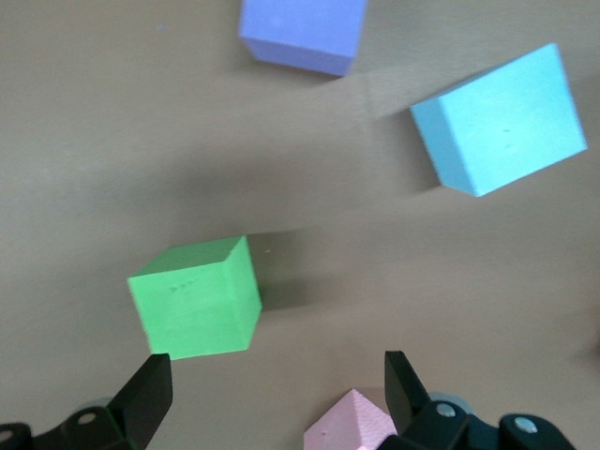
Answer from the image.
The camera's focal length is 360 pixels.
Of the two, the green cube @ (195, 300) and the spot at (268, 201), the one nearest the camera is the green cube @ (195, 300).
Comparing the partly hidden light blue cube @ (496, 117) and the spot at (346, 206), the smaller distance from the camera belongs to the partly hidden light blue cube @ (496, 117).
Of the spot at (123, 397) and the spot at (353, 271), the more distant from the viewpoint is the spot at (353, 271).
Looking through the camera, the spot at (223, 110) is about 25 centimetres away.
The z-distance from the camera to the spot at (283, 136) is 25 centimetres.
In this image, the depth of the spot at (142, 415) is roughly 12 centimetres.
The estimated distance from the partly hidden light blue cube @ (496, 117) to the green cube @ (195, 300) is 20 centimetres.
